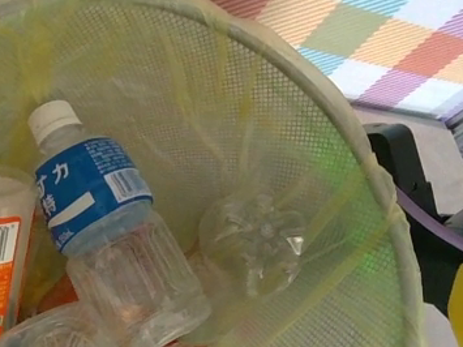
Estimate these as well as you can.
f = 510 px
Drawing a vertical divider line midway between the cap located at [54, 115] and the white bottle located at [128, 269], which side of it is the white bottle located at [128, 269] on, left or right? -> right
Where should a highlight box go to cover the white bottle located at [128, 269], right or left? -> left
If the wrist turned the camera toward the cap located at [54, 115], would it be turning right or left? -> left
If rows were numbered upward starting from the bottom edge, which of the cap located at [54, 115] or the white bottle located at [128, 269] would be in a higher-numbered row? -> the cap
